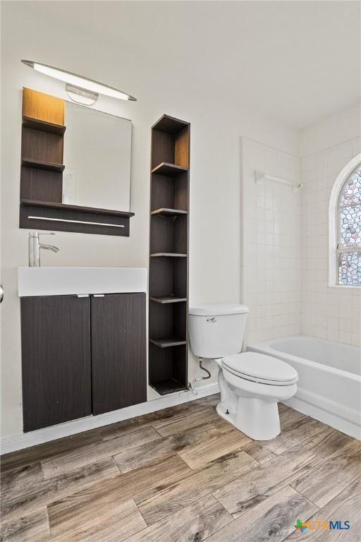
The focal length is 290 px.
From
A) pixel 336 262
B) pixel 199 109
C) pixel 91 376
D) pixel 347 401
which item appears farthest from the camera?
pixel 336 262

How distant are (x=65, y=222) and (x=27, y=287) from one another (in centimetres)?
52

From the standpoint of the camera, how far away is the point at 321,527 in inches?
46.7

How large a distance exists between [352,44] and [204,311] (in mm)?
2036

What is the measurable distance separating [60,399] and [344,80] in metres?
2.96

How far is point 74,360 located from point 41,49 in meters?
1.80

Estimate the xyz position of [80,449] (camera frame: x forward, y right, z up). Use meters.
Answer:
(1.66, -0.57, -1.02)

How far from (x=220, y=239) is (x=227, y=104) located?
1160 mm

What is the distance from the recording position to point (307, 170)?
2.99 m

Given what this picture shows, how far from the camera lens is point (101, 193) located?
1.87 meters

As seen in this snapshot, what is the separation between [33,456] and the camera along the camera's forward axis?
1.60m

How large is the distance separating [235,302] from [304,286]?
0.97 meters

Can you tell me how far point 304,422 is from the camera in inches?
78.4

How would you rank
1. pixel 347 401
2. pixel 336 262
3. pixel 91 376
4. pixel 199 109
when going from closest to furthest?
pixel 91 376 < pixel 347 401 < pixel 199 109 < pixel 336 262

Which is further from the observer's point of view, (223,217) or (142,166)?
(223,217)

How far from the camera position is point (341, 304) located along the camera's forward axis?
268 centimetres

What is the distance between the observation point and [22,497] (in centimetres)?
133

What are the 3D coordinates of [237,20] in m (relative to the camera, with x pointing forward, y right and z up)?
(1.74, 0.34, 1.50)

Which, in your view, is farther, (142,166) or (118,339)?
(142,166)

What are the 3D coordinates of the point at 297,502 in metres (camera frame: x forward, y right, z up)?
(1.30, 0.52, -1.04)

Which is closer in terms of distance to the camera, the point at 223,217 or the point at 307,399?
the point at 307,399

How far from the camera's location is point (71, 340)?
1.51 m

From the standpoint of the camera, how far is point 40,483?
1414mm
